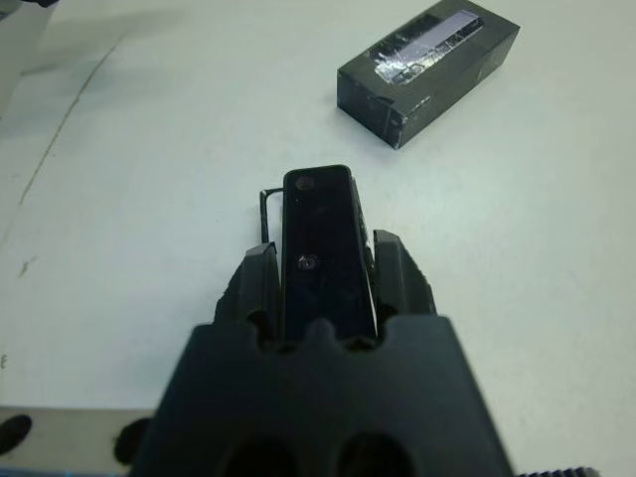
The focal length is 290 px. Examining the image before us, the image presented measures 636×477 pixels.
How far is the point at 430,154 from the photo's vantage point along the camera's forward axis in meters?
0.180

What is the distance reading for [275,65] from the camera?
212 mm

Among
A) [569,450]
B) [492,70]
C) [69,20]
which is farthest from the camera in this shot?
[69,20]

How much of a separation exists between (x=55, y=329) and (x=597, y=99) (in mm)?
354

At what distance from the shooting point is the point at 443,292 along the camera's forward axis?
148 mm

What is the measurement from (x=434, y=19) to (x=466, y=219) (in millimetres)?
134

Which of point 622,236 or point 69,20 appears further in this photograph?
point 69,20

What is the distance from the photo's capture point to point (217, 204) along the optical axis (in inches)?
6.67

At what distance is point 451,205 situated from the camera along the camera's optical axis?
0.166 metres

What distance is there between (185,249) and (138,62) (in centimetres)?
16.4

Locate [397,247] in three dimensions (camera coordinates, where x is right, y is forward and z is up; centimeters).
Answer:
(2.3, 9.7, 0.2)

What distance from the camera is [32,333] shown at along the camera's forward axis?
144 millimetres

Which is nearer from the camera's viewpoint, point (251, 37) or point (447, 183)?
point (447, 183)

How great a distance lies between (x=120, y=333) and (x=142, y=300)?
0.018 meters

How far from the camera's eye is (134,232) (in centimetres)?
16.4

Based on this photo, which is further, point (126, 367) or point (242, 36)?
point (242, 36)

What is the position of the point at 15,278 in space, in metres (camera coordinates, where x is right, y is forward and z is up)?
(-0.169, 0.154, -0.013)

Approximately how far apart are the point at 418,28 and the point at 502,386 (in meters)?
0.210

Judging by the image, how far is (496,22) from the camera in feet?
0.609

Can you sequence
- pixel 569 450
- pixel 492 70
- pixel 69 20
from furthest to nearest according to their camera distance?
pixel 69 20 > pixel 492 70 > pixel 569 450

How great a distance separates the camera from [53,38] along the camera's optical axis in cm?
23.1

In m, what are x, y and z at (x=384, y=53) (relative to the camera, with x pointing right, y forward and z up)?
(0.034, 0.177, 0.122)

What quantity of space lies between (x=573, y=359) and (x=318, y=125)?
7.35 inches
